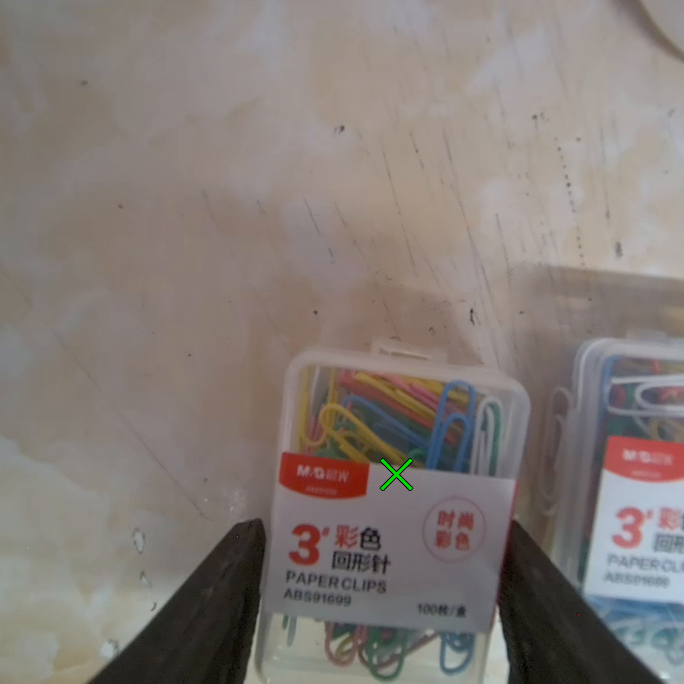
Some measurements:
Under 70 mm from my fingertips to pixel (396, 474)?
yes
